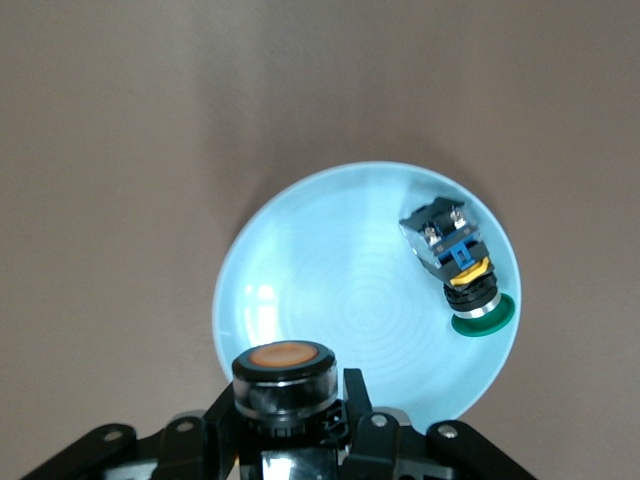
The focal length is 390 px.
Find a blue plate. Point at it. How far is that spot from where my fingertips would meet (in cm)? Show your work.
Where the fingertips would meet: pixel (298, 390), depth ~ 16.4 cm
Blue plate: pixel (323, 269), depth ~ 23.4 cm
Forward = object depth - fingertip depth = 23.4 - 16.4 = 7.0 cm
Right of the fingertips ~ 1.1 cm
Down from the fingertips ~ -4.7 cm
Straight-line distance = sqrt(forward**2 + right**2 + down**2) = sqrt(7.0**2 + 1.1**2 + (-4.7)**2) = 8.5 cm
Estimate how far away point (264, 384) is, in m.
0.12
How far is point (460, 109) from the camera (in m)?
0.22
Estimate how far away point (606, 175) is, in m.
0.24
